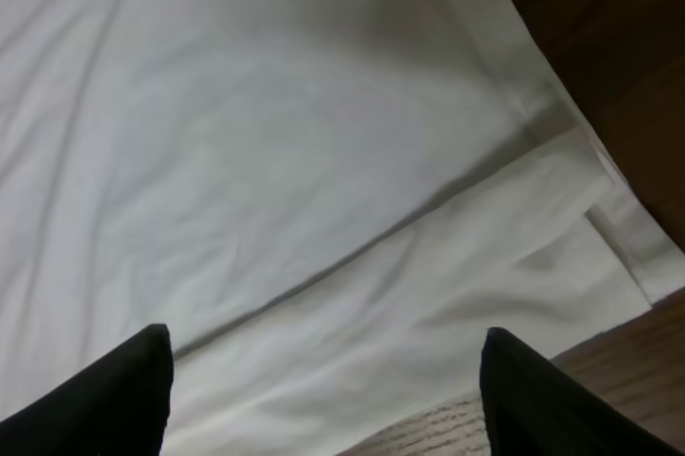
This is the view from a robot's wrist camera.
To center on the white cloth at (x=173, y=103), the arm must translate left.
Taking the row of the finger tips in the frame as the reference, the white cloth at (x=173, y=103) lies above it.
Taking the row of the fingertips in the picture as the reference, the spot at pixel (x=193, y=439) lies below it.
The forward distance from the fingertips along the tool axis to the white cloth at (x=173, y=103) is 0.16 m.
